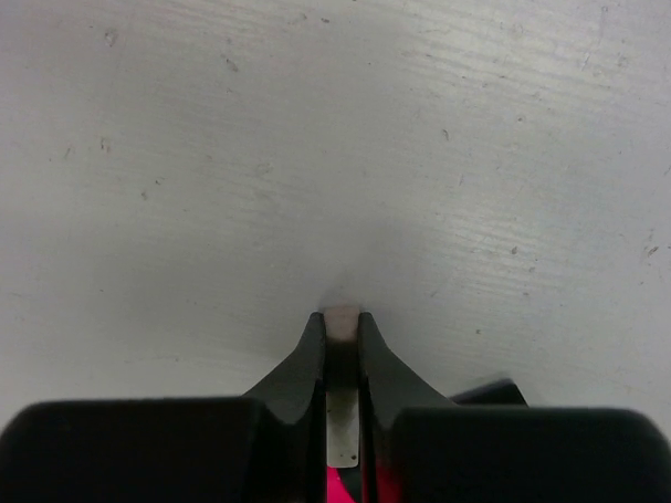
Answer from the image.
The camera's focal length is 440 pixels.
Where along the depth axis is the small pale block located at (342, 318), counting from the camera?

14.6 cm

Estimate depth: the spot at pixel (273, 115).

12.7 cm

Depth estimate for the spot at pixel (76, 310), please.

15.6 cm

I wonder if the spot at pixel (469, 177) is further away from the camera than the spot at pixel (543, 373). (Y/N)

N

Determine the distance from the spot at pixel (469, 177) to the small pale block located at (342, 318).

6.1 cm

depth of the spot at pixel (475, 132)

12.5 cm

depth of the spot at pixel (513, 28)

11.4 cm

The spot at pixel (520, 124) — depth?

12.3 cm

